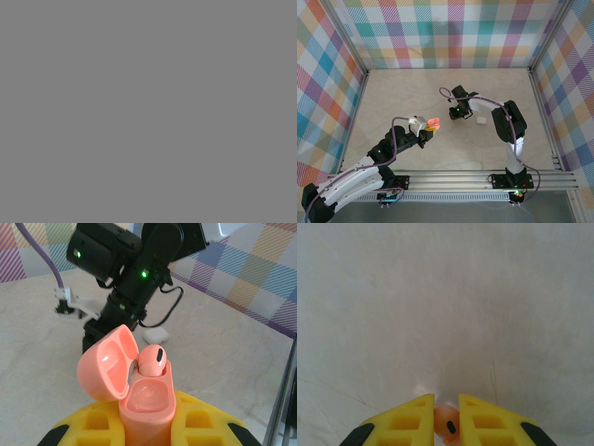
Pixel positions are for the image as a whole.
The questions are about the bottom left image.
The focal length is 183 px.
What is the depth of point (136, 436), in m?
0.06
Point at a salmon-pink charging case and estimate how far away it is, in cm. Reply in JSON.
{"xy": [147, 402], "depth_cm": 6.7}
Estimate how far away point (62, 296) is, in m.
0.27
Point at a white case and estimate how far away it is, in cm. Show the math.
Location: (155, 334)
Endpoints: (143, 338), (168, 333)
Size in the image = √((168 - 143)² + (338 - 333)²) = 25 px
True size ≈ 6.2 cm
Distance = focal length · true size / size in the image = 183 · 6.2 / 25 = 45.4 cm
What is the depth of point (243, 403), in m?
0.35
